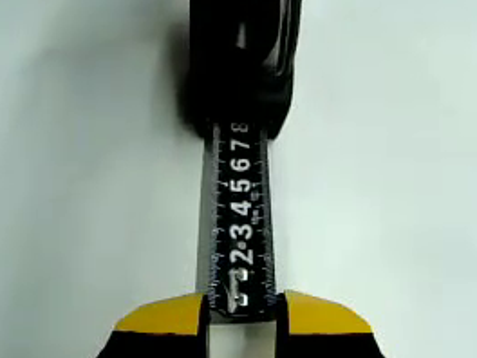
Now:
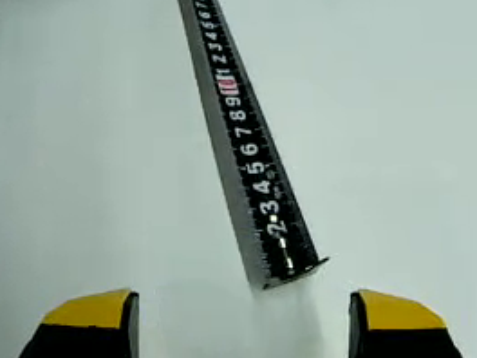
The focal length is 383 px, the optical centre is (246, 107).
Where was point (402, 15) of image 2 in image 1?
out of view
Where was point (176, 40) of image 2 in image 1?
hidden
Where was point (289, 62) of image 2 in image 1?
out of view
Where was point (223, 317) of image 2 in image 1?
out of view
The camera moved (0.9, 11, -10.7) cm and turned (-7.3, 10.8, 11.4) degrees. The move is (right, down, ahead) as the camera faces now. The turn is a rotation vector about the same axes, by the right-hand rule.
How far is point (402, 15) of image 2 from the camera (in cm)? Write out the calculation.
Same point in image 1: out of view, so can't triangulate
Depth ≈ 27.0 cm
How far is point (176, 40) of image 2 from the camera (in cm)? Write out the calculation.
Same point in image 1: hidden, so can't triangulate
Depth ≈ 23.1 cm
